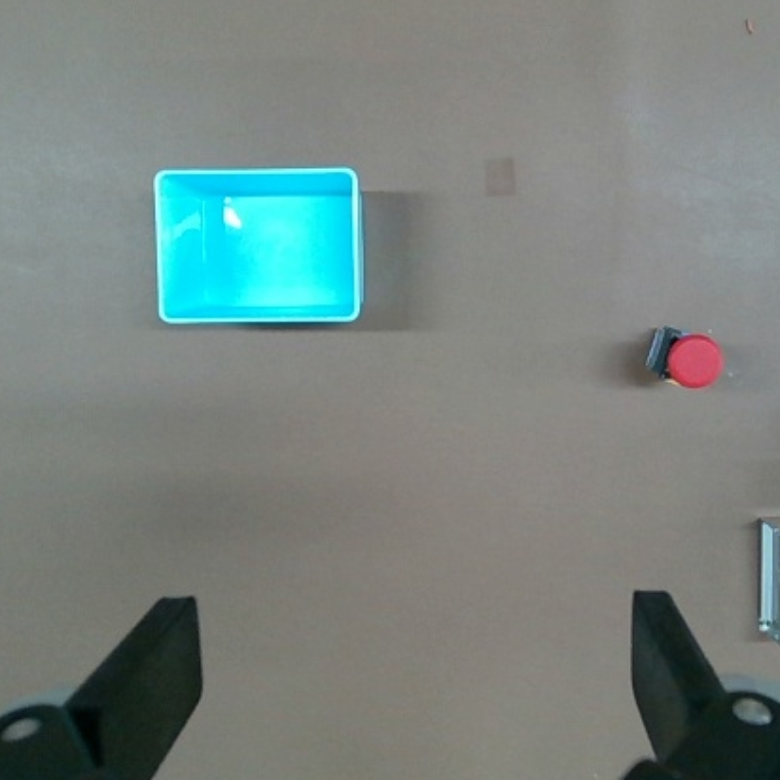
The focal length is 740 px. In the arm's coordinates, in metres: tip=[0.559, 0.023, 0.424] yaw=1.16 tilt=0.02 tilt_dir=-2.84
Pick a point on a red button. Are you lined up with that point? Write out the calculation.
Red button: pixel (693, 362)
Spot straight below the gripper: (460, 370)
Error right in the picture ≈ 0.170 m
Error up in the picture ≈ 0.010 m
Picture right, in the arm's axes = (cos(yaw), sin(yaw)) = (cos(1.16), sin(1.16)) = (0.399, 0.917)
Picture up, in the arm's axes = (-sin(yaw), cos(yaw)) = (-0.917, 0.399)
Move = error right · picture right + error up · picture up = 0.170 · (0.399, 0.917) + 0.010 · (-0.917, 0.399) = (0.059, 0.160) m
New position = tip + move = (0.559, 0.023) + (0.059, 0.160) = (0.618, 0.183) m
Length of the move = √(0.059² + 0.160²) = 0.171 m
Lined up (within 0.02 m)? 0.171 ≥ 0.02, so no
